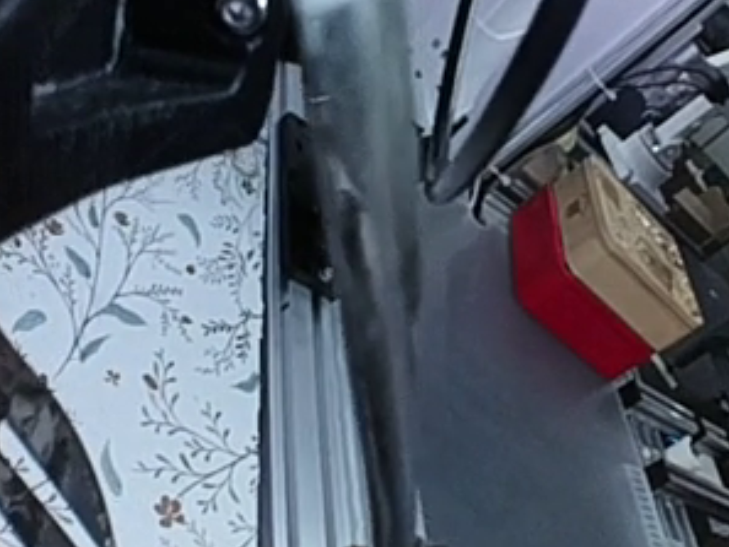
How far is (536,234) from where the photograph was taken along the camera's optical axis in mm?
936

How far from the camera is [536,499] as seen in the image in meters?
0.68

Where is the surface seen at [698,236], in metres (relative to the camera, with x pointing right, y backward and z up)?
(2.048, -4.874, 0.191)

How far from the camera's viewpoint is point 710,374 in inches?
139.83

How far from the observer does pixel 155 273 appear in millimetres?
522

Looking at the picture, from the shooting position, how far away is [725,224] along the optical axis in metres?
4.86

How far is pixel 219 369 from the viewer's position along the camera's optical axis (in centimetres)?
51.4

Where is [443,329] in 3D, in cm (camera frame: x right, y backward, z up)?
(6.9, -73.9, -5.0)

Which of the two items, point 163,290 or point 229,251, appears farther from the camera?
point 229,251

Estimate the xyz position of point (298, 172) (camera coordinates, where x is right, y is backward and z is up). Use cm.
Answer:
(-5.6, -70.4, 8.5)

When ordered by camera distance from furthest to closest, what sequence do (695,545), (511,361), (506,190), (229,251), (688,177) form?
1. (688,177)
2. (506,190)
3. (695,545)
4. (511,361)
5. (229,251)

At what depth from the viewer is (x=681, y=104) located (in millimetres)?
1422

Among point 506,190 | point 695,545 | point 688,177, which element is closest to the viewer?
point 695,545

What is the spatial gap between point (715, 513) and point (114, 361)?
778mm

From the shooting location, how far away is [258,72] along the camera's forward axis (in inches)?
4.23

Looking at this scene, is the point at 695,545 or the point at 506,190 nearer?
the point at 695,545

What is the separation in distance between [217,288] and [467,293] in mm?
324

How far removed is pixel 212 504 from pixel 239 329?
13.4 cm

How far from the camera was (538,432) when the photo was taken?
75.3cm

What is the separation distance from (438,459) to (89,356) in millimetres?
284

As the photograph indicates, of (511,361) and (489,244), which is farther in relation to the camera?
(489,244)

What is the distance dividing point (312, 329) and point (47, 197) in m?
0.54

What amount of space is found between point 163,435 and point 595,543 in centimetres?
43.0
